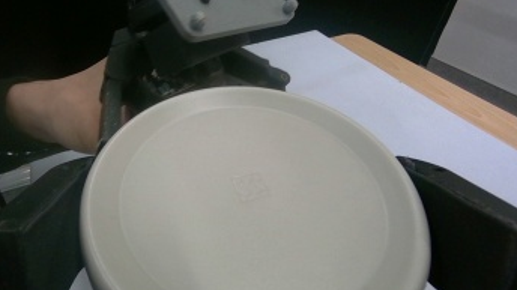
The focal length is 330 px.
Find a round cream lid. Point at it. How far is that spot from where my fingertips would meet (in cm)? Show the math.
Where the fingertips would meet: at (238, 172), depth: about 11.2 cm
Round cream lid: at (256, 214), depth: about 7.3 cm
Forward = object depth - fingertip depth = 7.3 - 11.2 = -3.9 cm
Right of the fingertips: about 0.1 cm
Down from the fingertips: about 0.7 cm
Total distance = sqrt(forward^2 + right^2 + down^2) = sqrt((-3.9)^2 + 0.1^2 + 0.7^2) = 4.0 cm
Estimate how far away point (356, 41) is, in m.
0.605
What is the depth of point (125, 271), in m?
0.062
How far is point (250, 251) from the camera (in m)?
0.067
